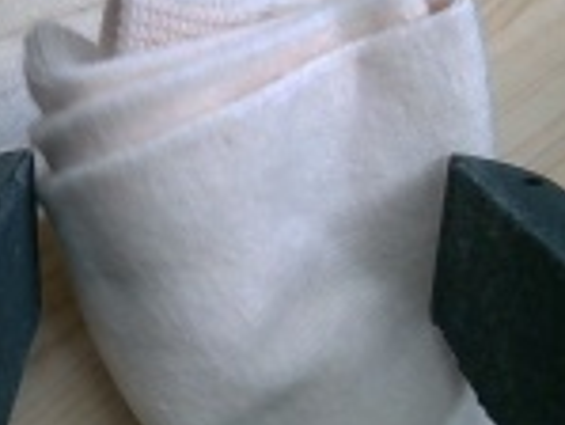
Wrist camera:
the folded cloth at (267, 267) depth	3.6 inches
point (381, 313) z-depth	3.9 inches
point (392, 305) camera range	3.9 inches
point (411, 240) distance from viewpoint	4.0 inches
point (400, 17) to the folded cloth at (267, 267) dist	1.3 inches
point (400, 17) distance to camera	3.9 inches
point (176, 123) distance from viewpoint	3.5 inches
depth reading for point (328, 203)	3.8 inches
